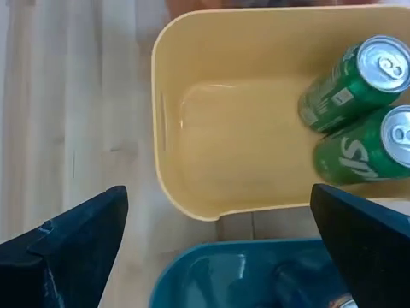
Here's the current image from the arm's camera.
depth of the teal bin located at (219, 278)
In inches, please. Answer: 12.4 inches.
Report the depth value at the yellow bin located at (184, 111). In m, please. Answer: 0.347 meters.
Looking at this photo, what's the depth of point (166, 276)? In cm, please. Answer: 21.3 centimeters.
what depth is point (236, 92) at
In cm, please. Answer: 35.7 centimeters.
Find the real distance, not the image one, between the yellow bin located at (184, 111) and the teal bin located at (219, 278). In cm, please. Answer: 20.0 centimeters.
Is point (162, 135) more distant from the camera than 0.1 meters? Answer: Yes.
